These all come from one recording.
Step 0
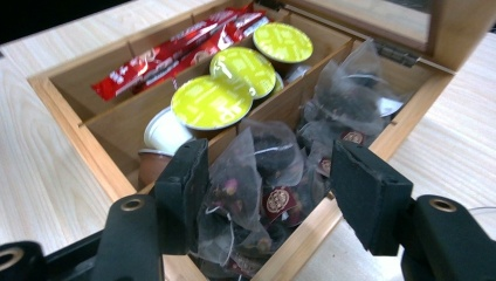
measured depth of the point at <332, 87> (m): 0.181
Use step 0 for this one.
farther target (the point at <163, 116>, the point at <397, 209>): point at <163, 116>
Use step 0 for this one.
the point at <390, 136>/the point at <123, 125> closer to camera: point at <390, 136>
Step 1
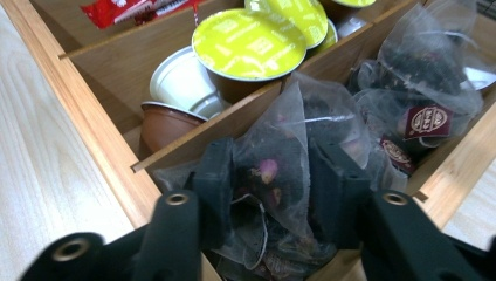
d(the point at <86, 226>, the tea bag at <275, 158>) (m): 0.127
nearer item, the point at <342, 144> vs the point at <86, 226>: point at <342, 144>
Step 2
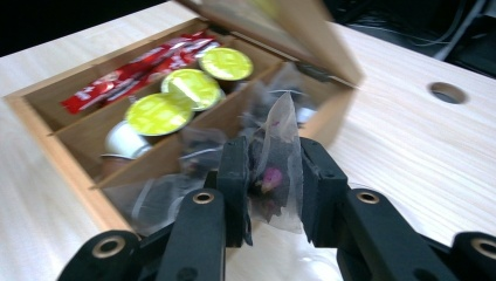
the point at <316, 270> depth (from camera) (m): 0.205
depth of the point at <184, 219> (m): 0.060
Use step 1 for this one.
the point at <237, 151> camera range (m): 0.094
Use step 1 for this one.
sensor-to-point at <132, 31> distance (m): 0.124
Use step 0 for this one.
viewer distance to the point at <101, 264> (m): 0.048
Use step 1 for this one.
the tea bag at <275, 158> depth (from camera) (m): 0.091
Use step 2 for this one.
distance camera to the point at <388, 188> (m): 0.256
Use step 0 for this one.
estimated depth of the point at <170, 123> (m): 0.186
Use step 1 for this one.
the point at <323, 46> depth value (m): 0.152
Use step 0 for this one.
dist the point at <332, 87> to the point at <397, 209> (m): 0.129
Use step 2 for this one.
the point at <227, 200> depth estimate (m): 0.074
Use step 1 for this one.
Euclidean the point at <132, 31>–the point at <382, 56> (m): 0.134
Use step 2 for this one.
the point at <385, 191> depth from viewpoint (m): 0.254
